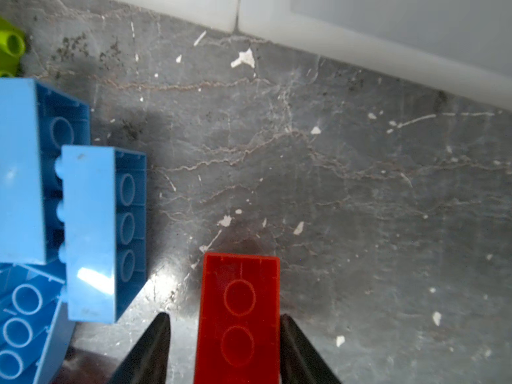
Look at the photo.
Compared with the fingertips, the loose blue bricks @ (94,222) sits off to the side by 4.8cm left.
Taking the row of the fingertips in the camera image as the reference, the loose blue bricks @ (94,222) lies above it.
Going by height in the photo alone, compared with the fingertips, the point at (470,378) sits lower.
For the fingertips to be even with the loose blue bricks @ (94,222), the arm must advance 0.9cm.
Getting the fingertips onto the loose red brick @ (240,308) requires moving 0.7cm right, 1.2cm up and 0.2cm back.
